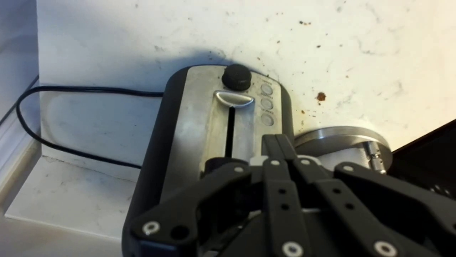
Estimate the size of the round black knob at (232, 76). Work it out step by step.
True size: about 2.6 cm
Opposite edges: (222, 75), (251, 79)
Apparent size = sqrt((251 - 222)^2 + (79 - 75)^2) = 29 px
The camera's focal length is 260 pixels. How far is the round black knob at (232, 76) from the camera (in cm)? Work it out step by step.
Distance = focal length * true size / apparent size = 260 * 2.6 / 29 = 23.3 cm
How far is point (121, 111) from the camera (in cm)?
35.5
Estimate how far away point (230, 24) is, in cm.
25.1
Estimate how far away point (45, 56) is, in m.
0.295
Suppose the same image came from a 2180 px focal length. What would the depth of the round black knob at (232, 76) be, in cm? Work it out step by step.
Distance = focal length * true size / apparent size = 2180 * 2.6 / 29 = 195.4 cm
